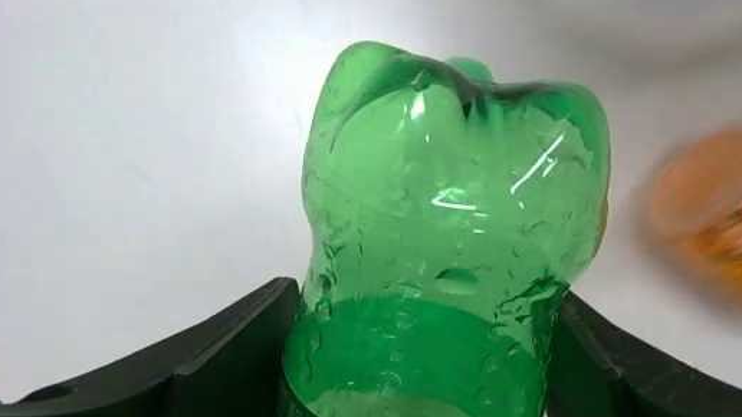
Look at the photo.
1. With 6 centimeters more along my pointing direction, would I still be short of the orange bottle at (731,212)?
yes
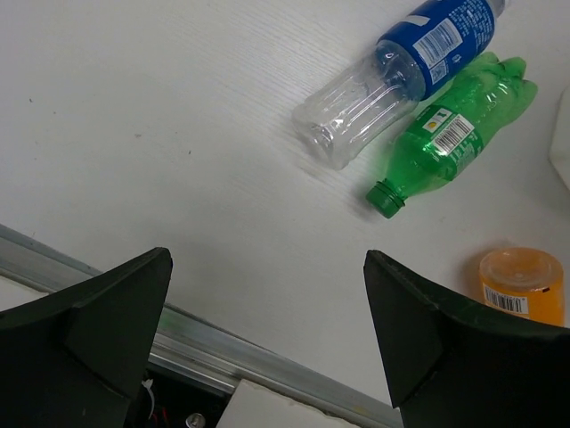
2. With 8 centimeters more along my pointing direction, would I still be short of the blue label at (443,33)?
yes
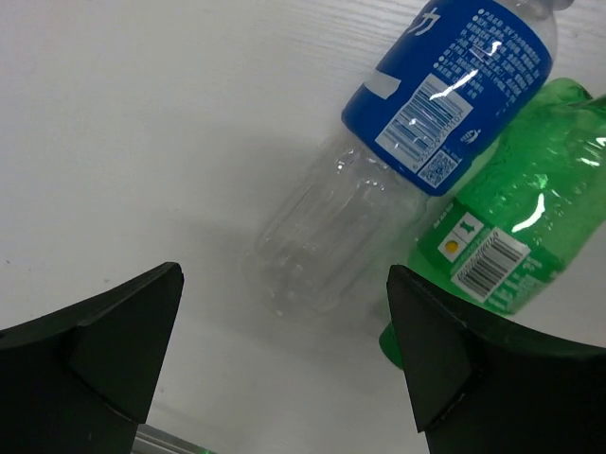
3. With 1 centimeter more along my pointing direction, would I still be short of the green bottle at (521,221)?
yes
